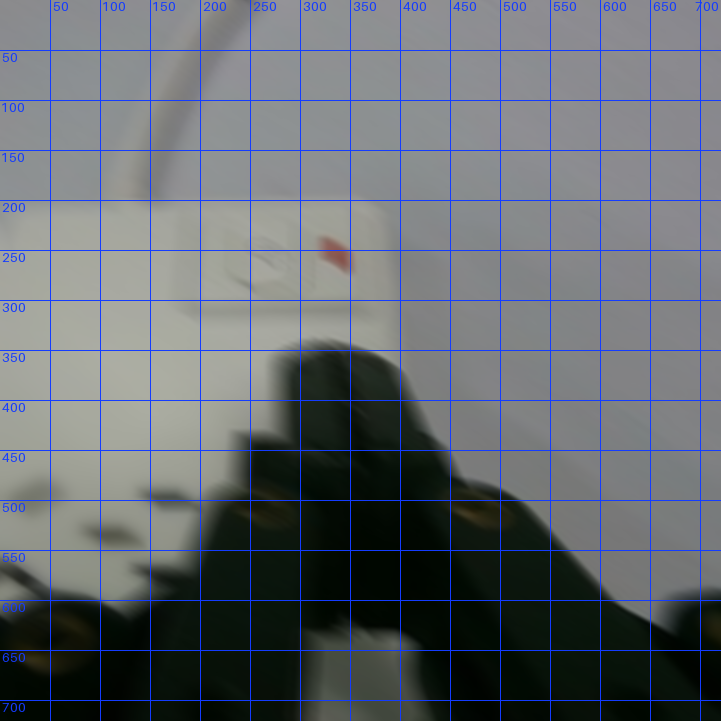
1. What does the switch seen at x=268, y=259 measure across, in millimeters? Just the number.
13
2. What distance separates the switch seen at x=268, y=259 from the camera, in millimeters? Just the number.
135
